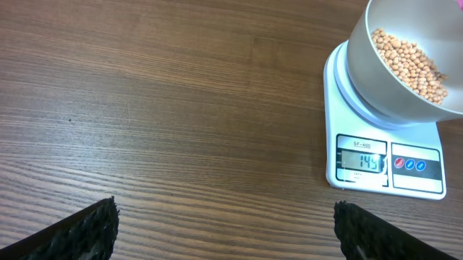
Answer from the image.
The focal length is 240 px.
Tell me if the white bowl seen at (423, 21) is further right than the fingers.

Yes.

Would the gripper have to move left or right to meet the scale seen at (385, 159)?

Right.

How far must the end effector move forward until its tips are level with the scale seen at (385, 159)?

16.5 centimetres.

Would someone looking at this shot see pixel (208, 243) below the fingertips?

Yes.

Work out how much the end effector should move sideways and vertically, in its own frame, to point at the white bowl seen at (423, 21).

24.5 centimetres to the right and 6.7 centimetres up.

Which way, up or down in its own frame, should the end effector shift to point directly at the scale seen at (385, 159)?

Down.

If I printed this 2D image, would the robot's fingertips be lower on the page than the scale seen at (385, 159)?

Yes.

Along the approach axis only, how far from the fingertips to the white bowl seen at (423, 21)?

25.8 centimetres.

